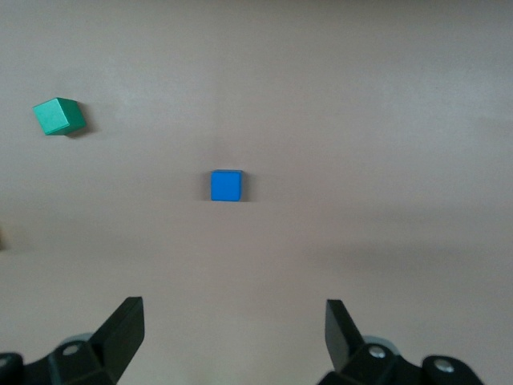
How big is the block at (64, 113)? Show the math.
Actual size ≈ 6.6 cm
Endpoints: (40, 124), (78, 108)
Size in the image = sqrt((78 - 40)^2 + (124 - 108)^2) = 41 px
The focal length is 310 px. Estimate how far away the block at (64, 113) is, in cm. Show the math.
Distance from the camera = focal length * actual size / size in the image = 310 * 6.6 / 41 = 49.9 cm
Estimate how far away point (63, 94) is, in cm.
55.6
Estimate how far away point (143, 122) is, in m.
0.561
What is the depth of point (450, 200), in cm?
57.0
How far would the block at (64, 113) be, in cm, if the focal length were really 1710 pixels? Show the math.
Distance from the camera = focal length * actual size / size in the image = 1710 * 6.6 / 41 = 275.3 cm
